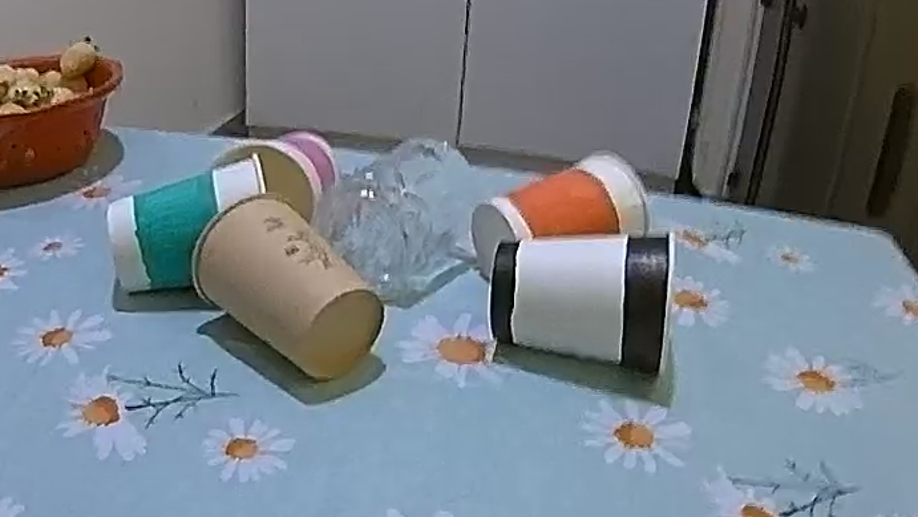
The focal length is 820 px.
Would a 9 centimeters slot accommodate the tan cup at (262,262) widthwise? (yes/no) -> yes
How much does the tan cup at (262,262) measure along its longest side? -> 10.6 centimeters
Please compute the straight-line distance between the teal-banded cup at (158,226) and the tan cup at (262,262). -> 8.2 centimeters
